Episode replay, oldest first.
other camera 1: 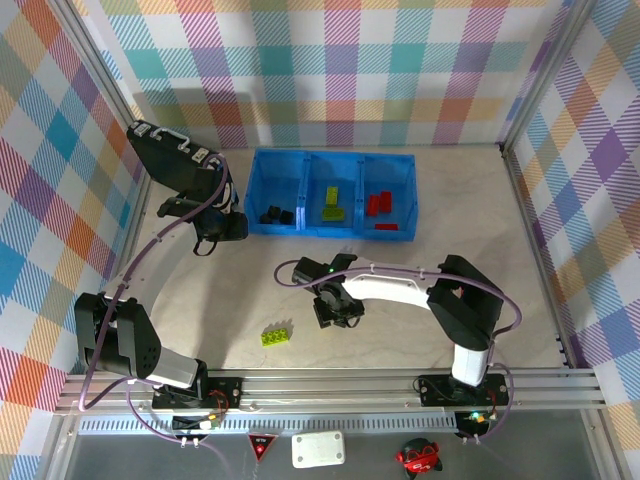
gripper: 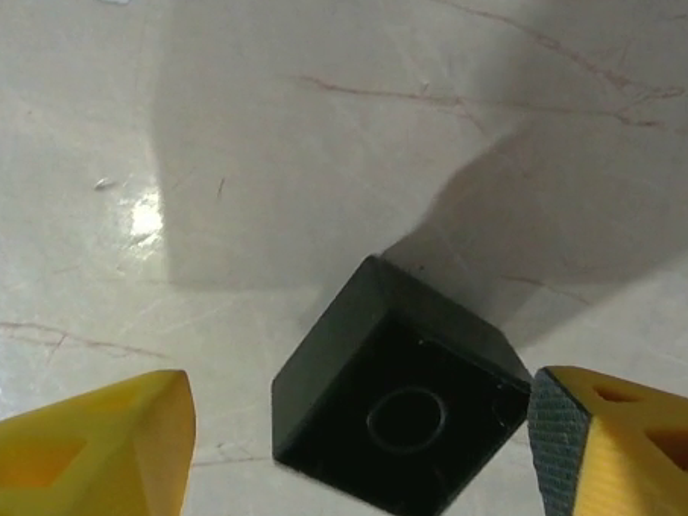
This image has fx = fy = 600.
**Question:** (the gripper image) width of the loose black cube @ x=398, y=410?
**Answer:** Around 0.038 meters across.

